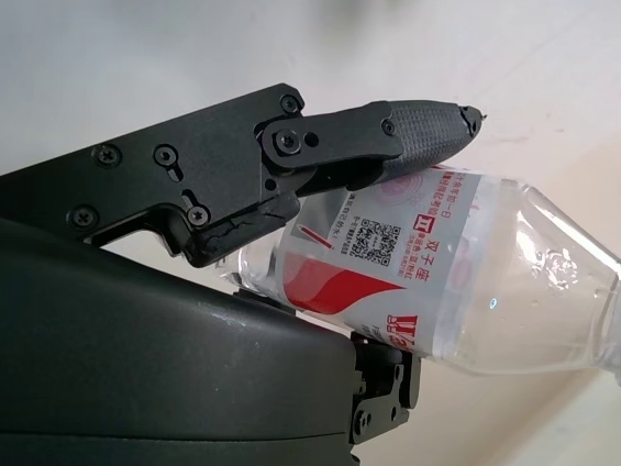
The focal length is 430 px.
(1) Compute the depth of the spot at (162, 159) in camera coordinates. Give it in centimetres. Tell me briefly.
Solution: 7.5 cm, roughly.
(2) Compute the depth of the spot at (13, 196) in camera coordinates. Give it in centimetres. Tell me briefly.
Solution: 6.5 cm, roughly.
(3) Compute the depth of the spot at (119, 417) in camera coordinates. Give it in centimetres. Tell me briefly.
Solution: 5.5 cm, roughly.
